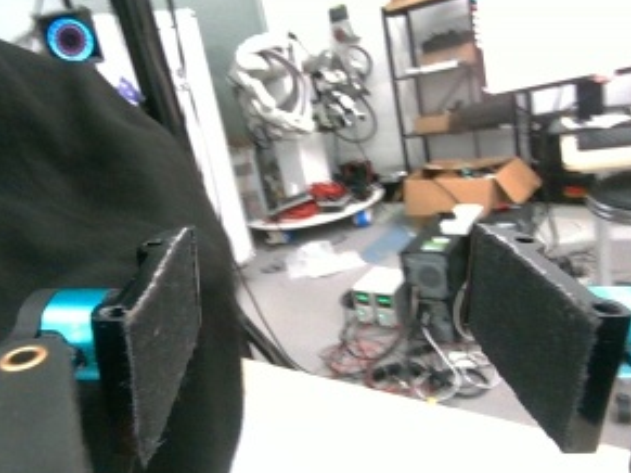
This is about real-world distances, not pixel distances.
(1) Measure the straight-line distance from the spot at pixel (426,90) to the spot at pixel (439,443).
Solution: ~3.02 m
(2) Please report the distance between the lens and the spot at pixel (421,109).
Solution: ~3.25 m
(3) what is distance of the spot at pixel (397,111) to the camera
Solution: ~3.06 m
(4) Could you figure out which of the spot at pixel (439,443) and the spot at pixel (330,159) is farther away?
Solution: The spot at pixel (330,159)
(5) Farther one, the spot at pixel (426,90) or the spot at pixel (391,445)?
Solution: The spot at pixel (426,90)
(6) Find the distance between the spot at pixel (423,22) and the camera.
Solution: ~2.98 m
